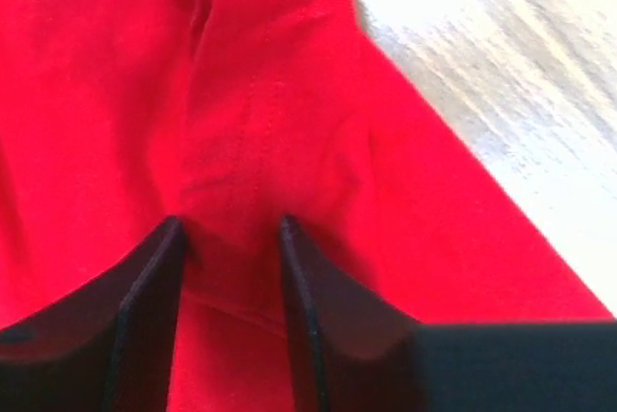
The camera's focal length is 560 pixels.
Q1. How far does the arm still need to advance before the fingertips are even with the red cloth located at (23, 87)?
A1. Approx. 0.037 metres.

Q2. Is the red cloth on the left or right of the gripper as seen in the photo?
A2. Left.

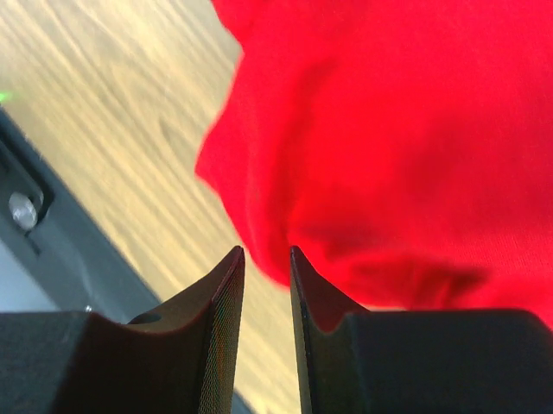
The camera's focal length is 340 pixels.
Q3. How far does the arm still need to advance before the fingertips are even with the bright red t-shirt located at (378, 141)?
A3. Approx. 0.037 metres.

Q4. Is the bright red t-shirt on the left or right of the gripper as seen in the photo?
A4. Right.

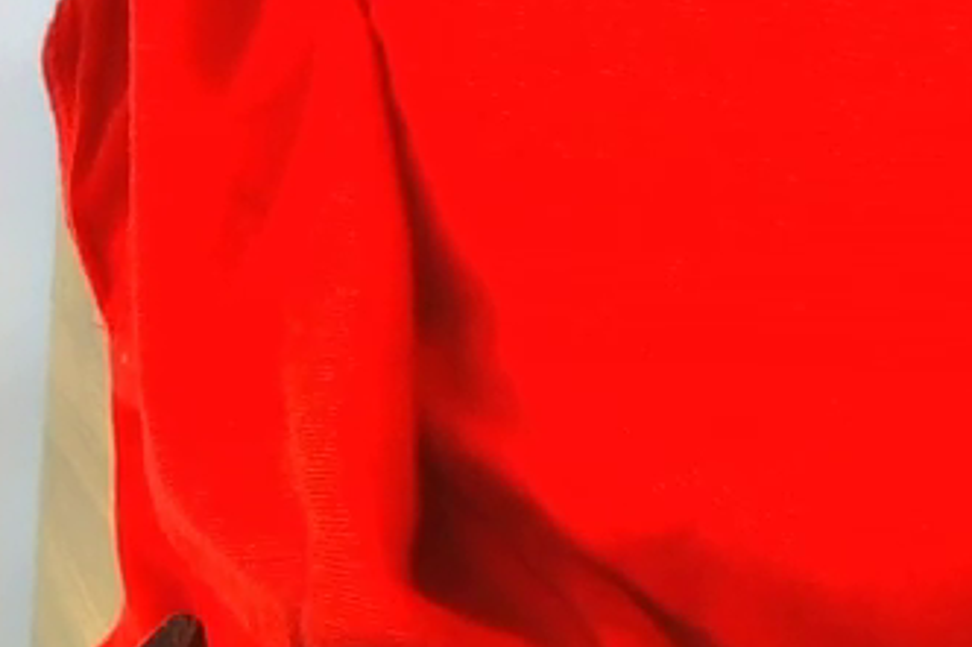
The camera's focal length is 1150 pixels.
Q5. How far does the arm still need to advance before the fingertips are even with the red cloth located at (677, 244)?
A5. Approx. 0.010 metres.

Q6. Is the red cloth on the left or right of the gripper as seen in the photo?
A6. Right.

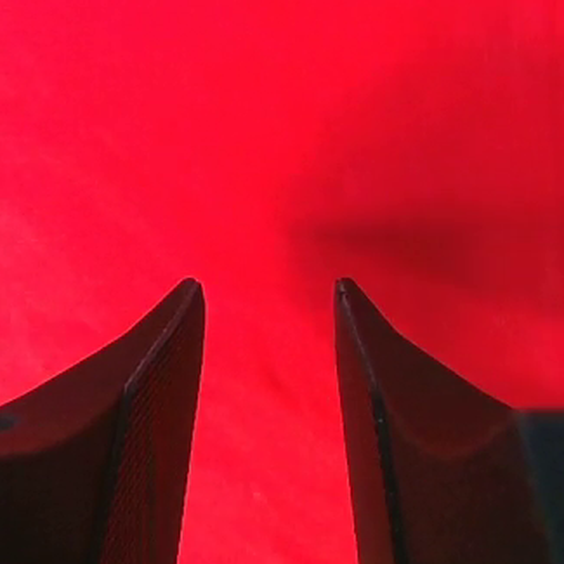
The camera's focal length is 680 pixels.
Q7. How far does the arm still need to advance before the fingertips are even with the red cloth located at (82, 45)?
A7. Approx. 0.064 metres.

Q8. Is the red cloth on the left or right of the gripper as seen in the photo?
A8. Left.

